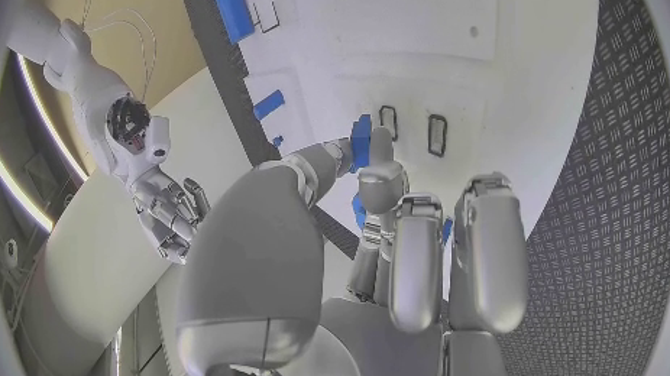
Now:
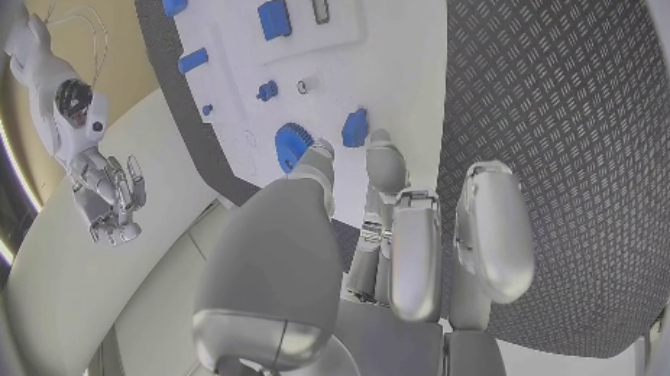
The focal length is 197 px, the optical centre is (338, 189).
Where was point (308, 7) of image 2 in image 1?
[422, 133]
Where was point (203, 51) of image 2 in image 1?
[278, 93]
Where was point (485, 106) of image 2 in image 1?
[546, 261]
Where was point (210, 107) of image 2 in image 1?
[281, 139]
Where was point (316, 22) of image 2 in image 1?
[427, 149]
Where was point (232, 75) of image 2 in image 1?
[310, 124]
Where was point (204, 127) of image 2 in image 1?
[265, 138]
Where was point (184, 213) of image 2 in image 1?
[227, 184]
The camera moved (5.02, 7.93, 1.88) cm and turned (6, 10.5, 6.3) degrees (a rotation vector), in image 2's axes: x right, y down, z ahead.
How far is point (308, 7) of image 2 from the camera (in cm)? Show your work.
In image 1: (422, 133)
Lens distortion: too large to triangulate
Depth by eye ≈ 11.3 cm
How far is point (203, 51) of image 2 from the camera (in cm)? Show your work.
In image 1: (278, 93)
Lens distortion: too large to triangulate
Depth by eye ≈ 18.8 cm
